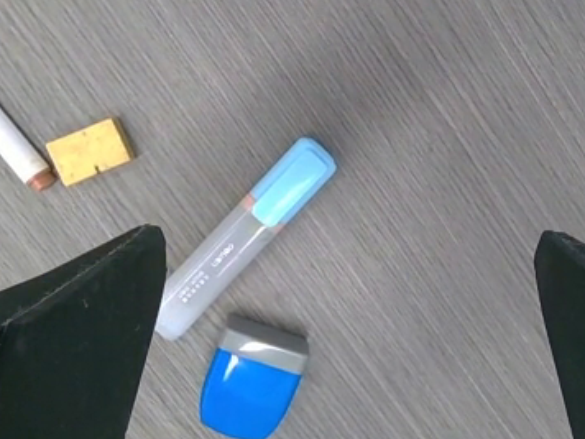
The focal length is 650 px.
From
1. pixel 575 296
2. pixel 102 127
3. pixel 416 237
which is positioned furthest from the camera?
pixel 416 237

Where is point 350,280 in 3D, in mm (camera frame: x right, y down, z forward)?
(30, 31, 333)

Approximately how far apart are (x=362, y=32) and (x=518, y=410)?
0.220 meters

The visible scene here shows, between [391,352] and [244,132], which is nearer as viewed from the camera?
[244,132]

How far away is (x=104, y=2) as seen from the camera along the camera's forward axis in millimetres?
302

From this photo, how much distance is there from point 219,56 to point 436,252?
0.483 ft

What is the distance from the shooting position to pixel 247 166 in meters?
0.320

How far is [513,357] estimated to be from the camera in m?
0.345

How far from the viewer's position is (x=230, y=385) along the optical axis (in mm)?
317

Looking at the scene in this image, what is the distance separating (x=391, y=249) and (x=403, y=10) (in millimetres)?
121

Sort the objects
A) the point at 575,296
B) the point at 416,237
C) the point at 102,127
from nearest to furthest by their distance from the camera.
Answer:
1. the point at 575,296
2. the point at 102,127
3. the point at 416,237

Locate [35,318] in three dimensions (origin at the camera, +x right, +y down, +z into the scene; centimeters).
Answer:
(-3.6, 1.4, 9.6)

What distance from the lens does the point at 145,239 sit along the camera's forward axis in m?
0.140

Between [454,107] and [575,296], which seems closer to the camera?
[575,296]

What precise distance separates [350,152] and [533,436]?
189 millimetres

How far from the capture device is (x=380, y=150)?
1.054ft

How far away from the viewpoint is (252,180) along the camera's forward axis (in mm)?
321

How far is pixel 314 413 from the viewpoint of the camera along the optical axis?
345mm

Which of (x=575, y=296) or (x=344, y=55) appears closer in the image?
(x=575, y=296)

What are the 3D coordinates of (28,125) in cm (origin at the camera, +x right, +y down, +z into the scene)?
(-12.3, -4.4, 31.2)

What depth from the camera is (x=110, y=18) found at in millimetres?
304

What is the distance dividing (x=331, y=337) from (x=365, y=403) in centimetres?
4.1

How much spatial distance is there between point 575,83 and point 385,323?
0.161 meters
